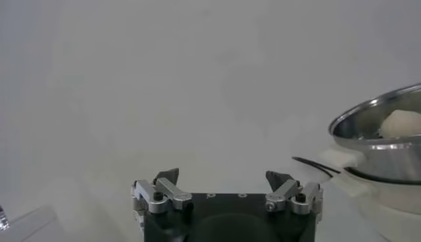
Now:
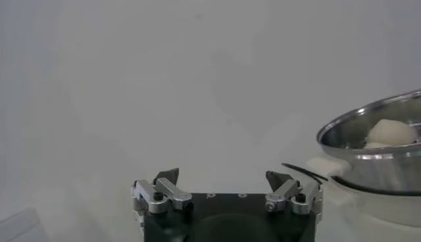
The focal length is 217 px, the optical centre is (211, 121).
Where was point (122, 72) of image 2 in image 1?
[131, 70]
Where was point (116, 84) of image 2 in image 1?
[126, 82]
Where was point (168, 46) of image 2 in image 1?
[176, 43]
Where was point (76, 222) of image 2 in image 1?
[91, 218]
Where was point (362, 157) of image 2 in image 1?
[376, 147]
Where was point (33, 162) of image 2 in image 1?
[48, 160]
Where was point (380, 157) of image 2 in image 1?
[395, 147]
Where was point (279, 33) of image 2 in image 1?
[287, 27]
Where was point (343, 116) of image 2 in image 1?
[355, 107]
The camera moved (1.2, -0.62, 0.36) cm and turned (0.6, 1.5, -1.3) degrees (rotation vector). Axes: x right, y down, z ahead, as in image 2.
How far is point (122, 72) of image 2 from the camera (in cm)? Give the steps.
Same point in image 1: (131, 70)
Lens distortion: small
With the camera's turn undone = (131, 70) rotated by (-0.6, -1.5, 1.3) degrees = (126, 70)
Parallax in x = 126 − 122 = 4 px, too small to triangulate
Depth by eye ≈ 62.9 cm
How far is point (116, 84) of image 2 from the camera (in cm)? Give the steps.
Same point in image 1: (126, 82)
Lens distortion: small
With the camera's turn undone = (126, 82) rotated by (-0.6, -1.5, 1.3) degrees = (120, 82)
Parallax in x = 120 − 116 = 4 px, too small to triangulate
Depth by eye ≈ 63.0 cm
